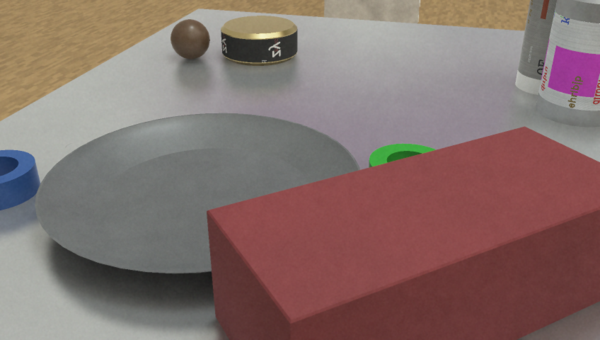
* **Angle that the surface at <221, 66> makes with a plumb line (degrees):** 90°
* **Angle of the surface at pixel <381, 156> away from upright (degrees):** 90°
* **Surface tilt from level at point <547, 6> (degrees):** 90°
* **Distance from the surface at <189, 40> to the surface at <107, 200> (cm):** 29 cm
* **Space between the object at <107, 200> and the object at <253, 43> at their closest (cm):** 17 cm
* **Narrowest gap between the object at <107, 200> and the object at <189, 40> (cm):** 19 cm
